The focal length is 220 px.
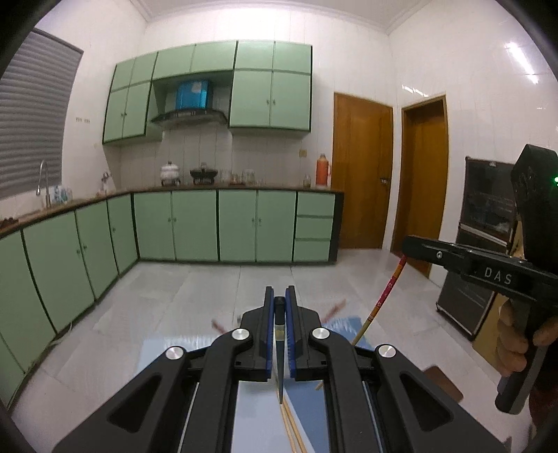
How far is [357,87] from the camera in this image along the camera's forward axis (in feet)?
7.083

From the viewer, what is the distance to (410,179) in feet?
7.944

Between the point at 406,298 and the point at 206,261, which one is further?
the point at 206,261

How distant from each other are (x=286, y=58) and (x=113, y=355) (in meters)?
2.819

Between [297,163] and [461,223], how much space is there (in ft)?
6.076

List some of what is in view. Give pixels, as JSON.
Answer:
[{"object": "dark chopstick", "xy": [279, 348]}]

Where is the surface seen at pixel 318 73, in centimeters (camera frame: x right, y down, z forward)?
(50.2, -204.9, 207.0)

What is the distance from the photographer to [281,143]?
7.580 ft

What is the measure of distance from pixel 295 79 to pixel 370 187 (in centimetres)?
163.8

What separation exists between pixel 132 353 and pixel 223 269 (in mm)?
1254

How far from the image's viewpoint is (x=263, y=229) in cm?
203.1

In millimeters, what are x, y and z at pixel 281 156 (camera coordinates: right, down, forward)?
(36, -927, 2357)

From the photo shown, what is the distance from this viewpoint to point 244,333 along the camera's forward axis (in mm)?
78

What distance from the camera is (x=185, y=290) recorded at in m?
1.594

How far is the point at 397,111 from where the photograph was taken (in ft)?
7.366

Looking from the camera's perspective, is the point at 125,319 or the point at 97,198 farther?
the point at 97,198

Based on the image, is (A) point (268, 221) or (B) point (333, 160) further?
(B) point (333, 160)

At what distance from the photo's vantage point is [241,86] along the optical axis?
167.9 centimetres
